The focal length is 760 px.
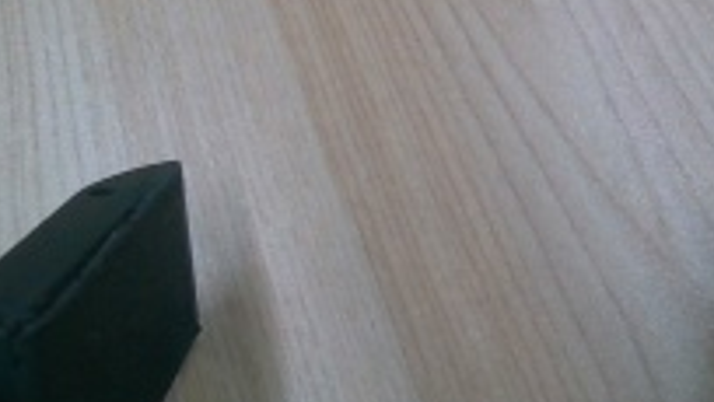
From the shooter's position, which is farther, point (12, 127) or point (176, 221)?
point (12, 127)

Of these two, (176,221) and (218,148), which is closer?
(176,221)

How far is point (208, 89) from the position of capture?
4.79 inches

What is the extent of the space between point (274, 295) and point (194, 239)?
14mm

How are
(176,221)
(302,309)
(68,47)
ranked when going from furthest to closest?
(68,47)
(302,309)
(176,221)

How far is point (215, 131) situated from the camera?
0.388 ft

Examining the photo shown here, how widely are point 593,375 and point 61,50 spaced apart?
9.6 cm

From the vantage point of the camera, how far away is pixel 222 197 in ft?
0.373

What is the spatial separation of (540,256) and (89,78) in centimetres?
7.6

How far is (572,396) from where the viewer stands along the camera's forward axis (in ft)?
0.319

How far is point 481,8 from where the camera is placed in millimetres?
122

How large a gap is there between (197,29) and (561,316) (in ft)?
0.241

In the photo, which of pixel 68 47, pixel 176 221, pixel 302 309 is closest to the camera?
pixel 176 221

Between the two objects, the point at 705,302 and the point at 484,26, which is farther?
the point at 484,26

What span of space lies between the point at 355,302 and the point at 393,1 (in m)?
0.051

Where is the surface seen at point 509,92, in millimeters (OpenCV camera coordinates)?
(24, -17, 116)

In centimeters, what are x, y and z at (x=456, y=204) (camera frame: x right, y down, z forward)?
(1.5, 0.0, 10.9)

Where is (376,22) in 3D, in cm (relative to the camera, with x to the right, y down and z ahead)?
(0.3, -2.9, 12.3)

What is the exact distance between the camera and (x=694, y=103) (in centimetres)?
11.1

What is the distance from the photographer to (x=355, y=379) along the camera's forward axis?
10.1cm

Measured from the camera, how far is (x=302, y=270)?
10.8cm

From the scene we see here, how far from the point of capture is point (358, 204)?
11.1 cm

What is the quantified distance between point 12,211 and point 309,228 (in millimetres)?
44
